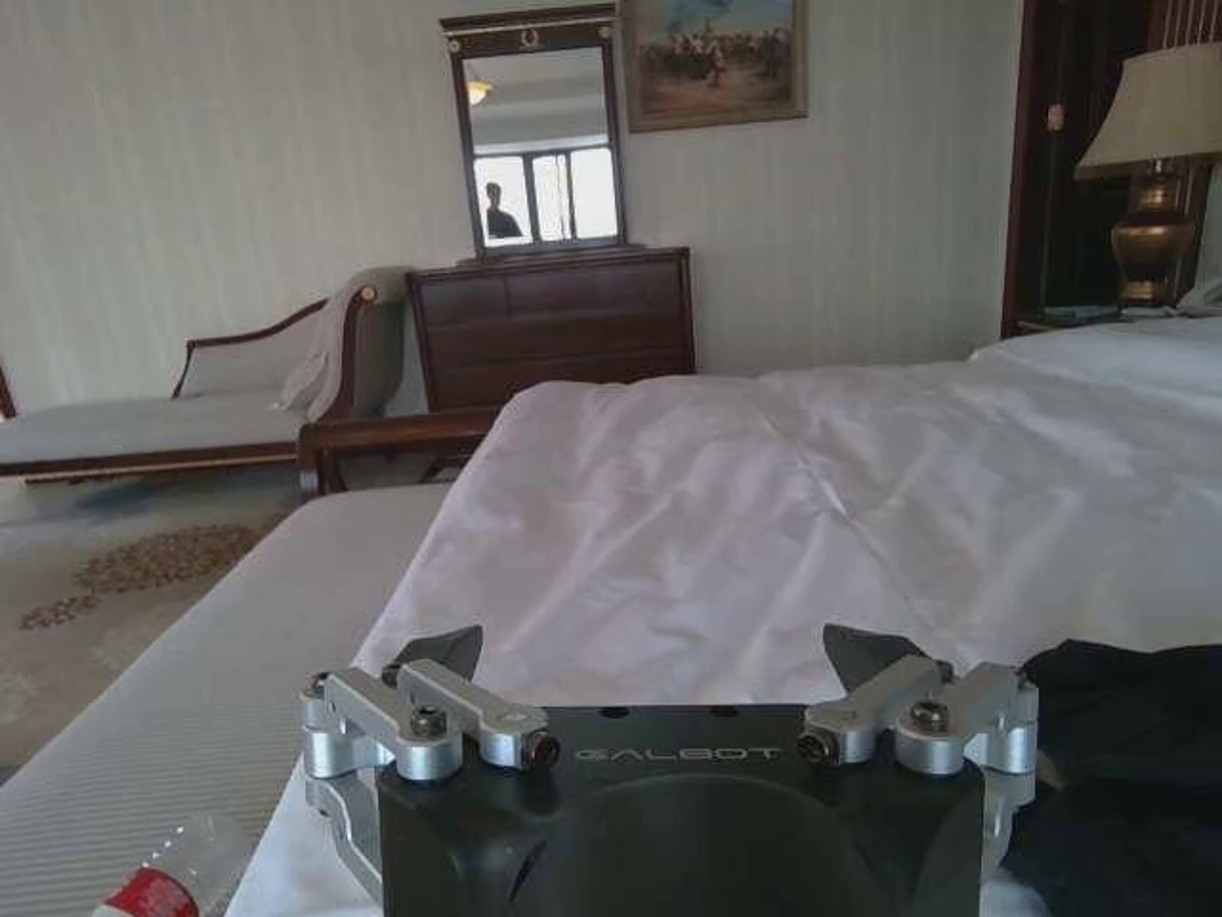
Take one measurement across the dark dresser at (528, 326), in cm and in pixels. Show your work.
Physical size: about 114.1 cm
Edges: (418, 345), (689, 300)
Apparent size = sqrt((689 - 418)^2 + (345 - 300)^2) = 275 px
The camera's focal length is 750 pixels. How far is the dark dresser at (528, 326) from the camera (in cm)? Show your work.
Distance from the camera = focal length * physical size / apparent size = 750 * 114.1 / 275 = 311.2 cm
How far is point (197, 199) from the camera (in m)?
3.375
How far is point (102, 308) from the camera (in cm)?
349.8
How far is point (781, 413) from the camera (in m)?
1.290
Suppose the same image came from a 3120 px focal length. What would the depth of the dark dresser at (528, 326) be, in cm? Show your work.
Distance from the camera = focal length * physical size / apparent size = 3120 * 114.1 / 275 = 1294.5 cm
